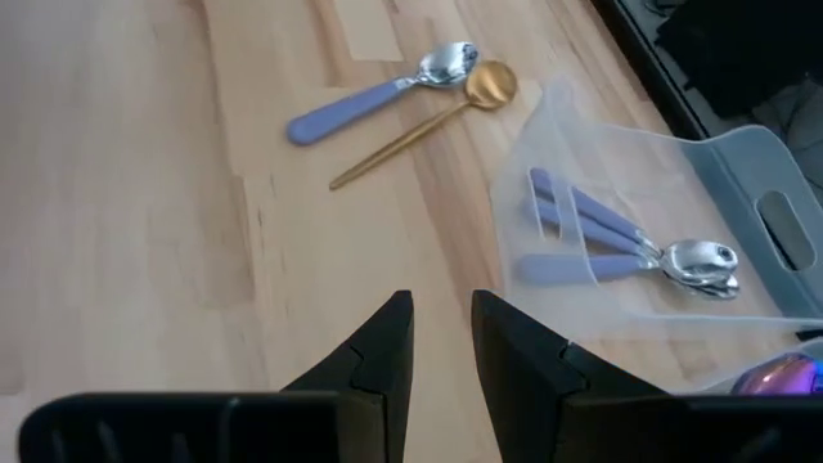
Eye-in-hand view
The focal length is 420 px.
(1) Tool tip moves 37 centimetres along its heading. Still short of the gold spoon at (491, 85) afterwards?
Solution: no
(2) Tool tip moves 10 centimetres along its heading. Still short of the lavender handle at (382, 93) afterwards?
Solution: yes
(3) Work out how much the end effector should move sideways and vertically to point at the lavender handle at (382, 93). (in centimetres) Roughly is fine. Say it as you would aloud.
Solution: left by three centimetres, then up by five centimetres
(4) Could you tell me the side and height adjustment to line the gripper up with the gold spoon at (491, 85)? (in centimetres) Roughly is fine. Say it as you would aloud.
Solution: right by five centimetres, then up by five centimetres
